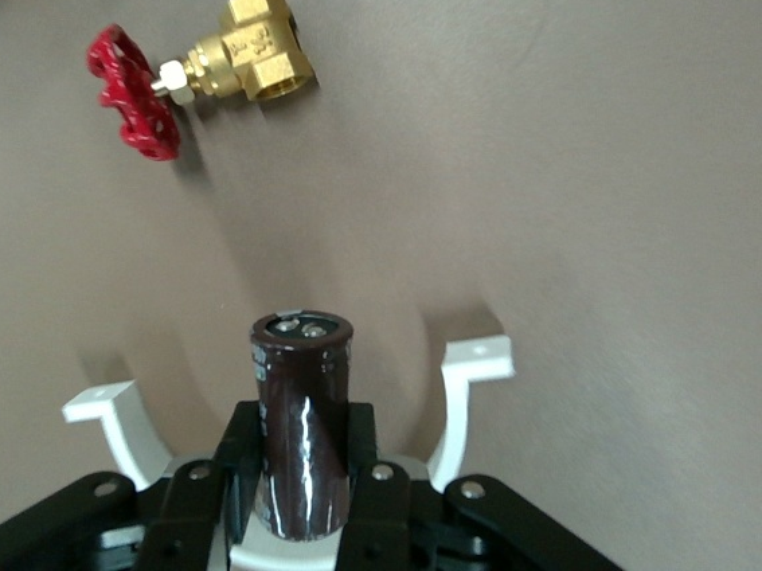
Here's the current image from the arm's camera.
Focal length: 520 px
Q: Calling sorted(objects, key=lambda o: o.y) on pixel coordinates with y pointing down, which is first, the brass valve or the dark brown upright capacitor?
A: the brass valve
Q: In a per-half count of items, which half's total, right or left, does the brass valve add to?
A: left
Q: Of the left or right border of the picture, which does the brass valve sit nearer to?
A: left
